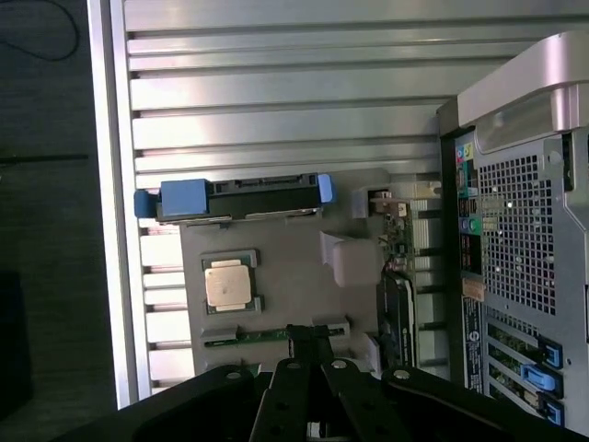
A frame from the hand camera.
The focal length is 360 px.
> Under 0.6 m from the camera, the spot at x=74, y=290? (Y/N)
N
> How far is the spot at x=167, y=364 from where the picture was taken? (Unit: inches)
It's roughly 14.8 in from the lens.
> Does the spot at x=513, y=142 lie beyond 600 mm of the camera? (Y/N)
N
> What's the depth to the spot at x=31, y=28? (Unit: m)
Roughly 1.210 m from the viewpoint.
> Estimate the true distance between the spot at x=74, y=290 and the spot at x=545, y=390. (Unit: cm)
Around 133.4 cm.
